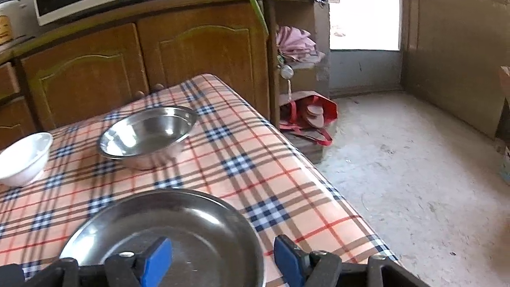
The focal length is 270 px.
What horizontal direction, left or right, takes the white bowl at (21, 160) to the steel bowl at (148, 136) in this picture?
Answer: right
Can you confirm whether the steel bowl at (148, 136) is wider than 7 centimetres?
Answer: yes
